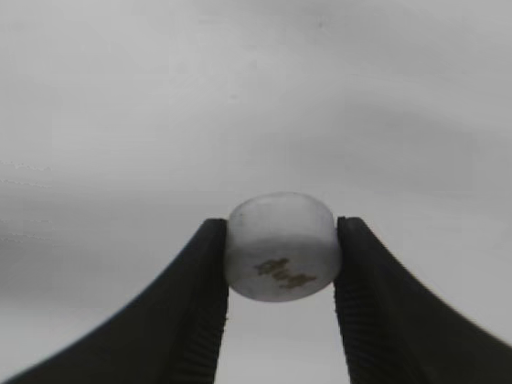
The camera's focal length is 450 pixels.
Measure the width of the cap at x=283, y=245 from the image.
2.6 centimeters
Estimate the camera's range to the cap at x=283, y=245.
9.9 centimeters
